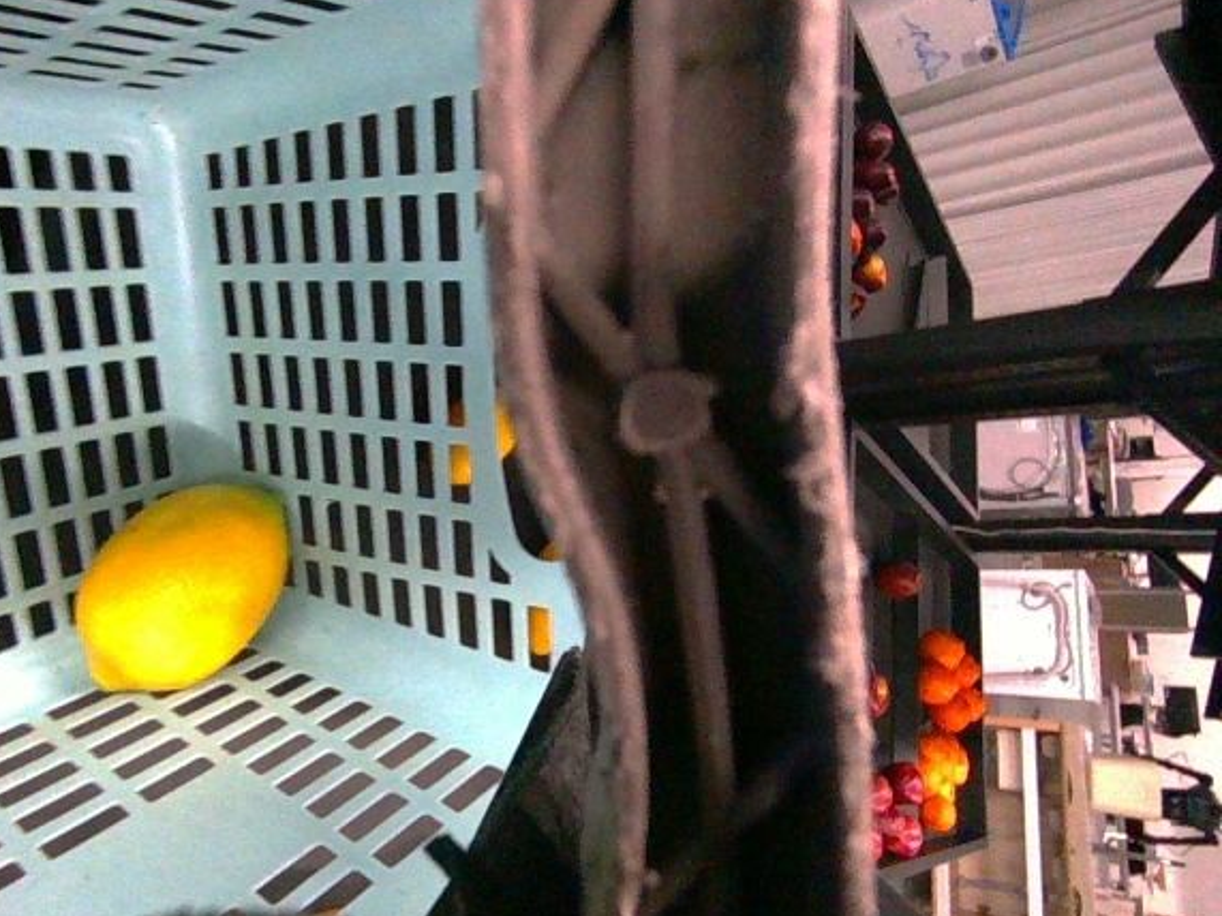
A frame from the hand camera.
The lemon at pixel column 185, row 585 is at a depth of 294 millimetres.
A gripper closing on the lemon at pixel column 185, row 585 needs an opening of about 70 millimetres.
